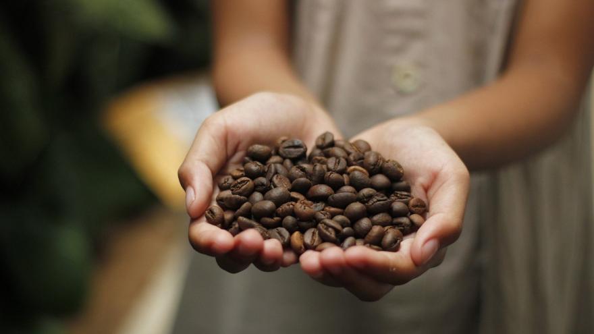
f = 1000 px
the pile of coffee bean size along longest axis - 9 centimetres
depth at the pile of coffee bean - 45 centimetres
